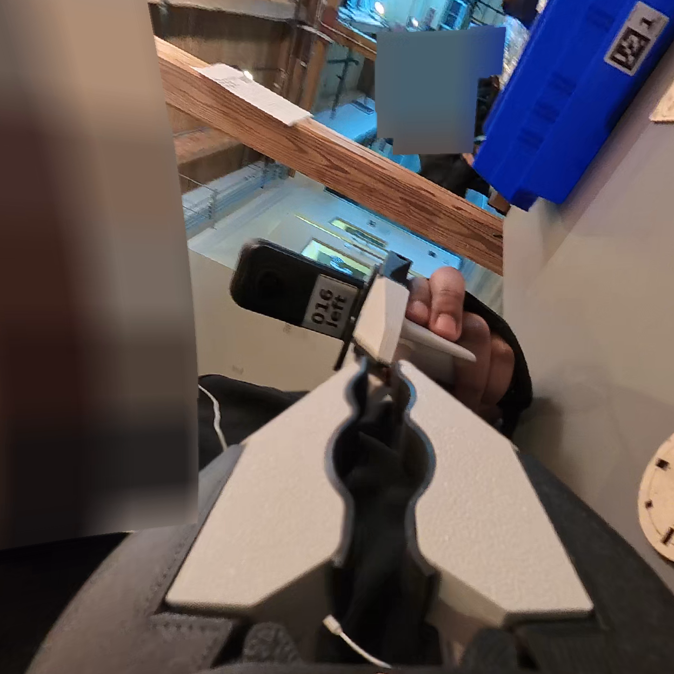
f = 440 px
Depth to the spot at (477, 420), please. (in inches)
3.9 inches from the camera.
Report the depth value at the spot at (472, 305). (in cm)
Roughly 26.3 centimeters.
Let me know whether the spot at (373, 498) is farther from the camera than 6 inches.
Yes.
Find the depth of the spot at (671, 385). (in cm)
Maybe 16.7 centimeters.
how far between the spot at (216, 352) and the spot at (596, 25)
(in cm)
Roughly 414.0 centimeters.
